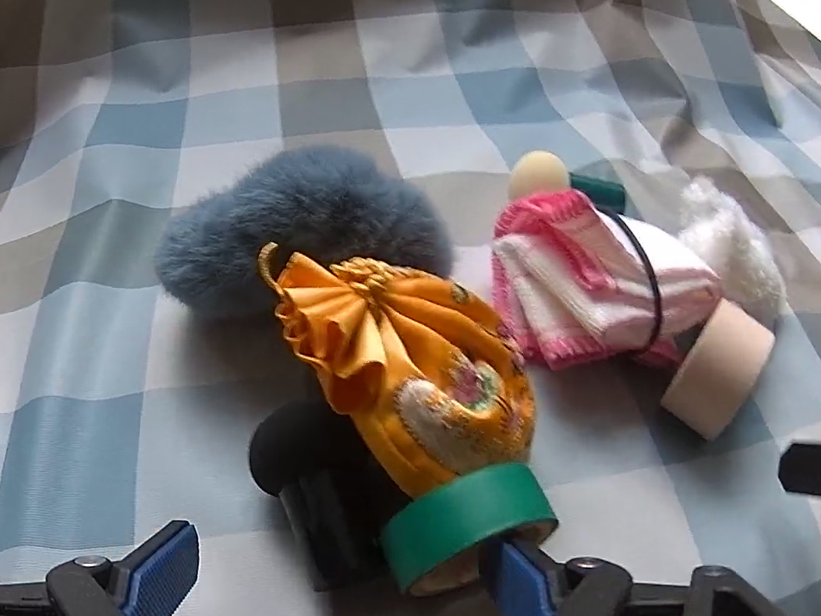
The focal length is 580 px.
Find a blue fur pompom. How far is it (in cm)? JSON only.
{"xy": [321, 202], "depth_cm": 17.6}
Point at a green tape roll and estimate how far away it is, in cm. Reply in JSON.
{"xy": [490, 501], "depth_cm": 13.7}
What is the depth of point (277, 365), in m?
0.22
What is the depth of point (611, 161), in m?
0.29
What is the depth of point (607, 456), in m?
0.19
